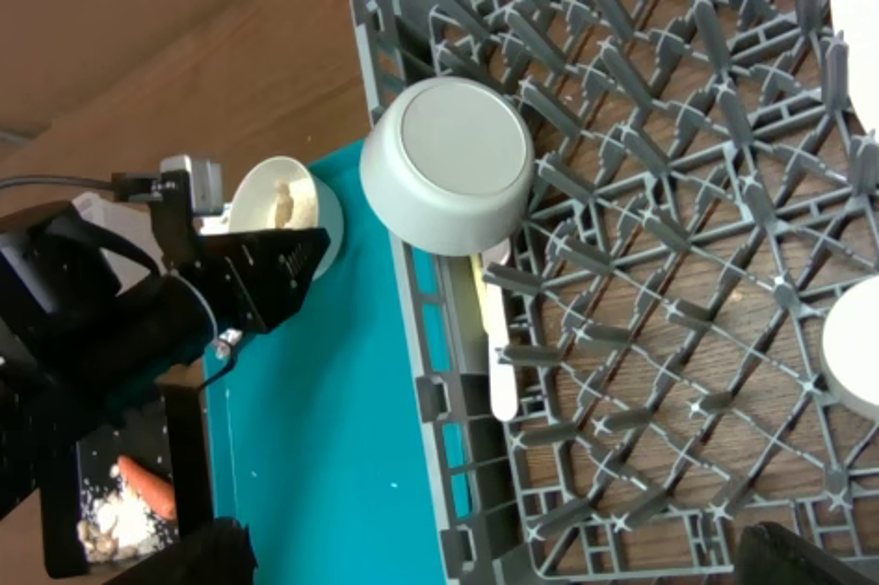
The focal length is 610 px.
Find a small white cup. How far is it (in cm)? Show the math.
Location: (446, 151)
Edges: (379, 120), (523, 216)
Span in pixels = sqrt((523 - 379)^2 + (216 - 120)^2) = 173 px
True span ≈ 10.7 cm
Depth = focal length * true span / span in pixels = 610 * 10.7 / 173 = 37.7 cm
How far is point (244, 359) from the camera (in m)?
0.613
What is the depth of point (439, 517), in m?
0.368
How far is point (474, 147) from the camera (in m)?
0.377
